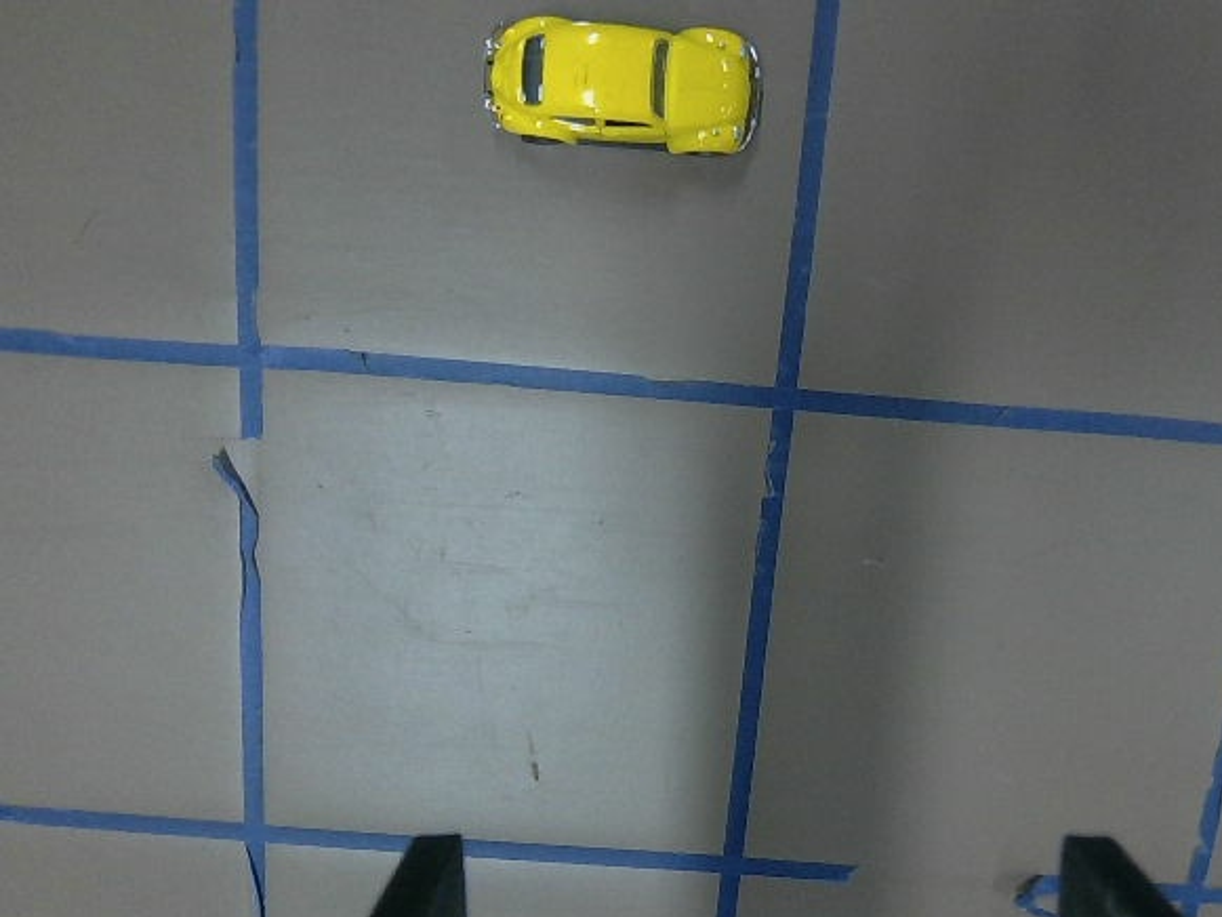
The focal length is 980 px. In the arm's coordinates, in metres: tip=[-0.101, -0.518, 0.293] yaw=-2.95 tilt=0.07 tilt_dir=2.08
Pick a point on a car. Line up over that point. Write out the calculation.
Car: at (568, 83)
Going straight down, the gripper lands at: (695, 516)
Error right in the image: about -0.047 m
Error up in the image: about 0.183 m
Image right, in the arm's axes = (cos(yaw), sin(yaw)) = (cos(-2.95), sin(-2.95)) = (-0.982, -0.190)
Image up, in the arm's axes = (-sin(yaw), cos(yaw)) = (0.190, -0.982)
Move = error right * image right + error up * image up = -0.047 * (-0.982, -0.190) + 0.183 * (0.190, -0.982) = (0.081, -0.171) m
New position = tip + move = (-0.101, -0.518) + (0.081, -0.171) = (-0.020, -0.689) m
Length of the move = sqrt(0.081^2 + (-0.171)^2) = 0.189 m
Already lined up (within 0.02 m)? 0.189 >= 0.02, so no
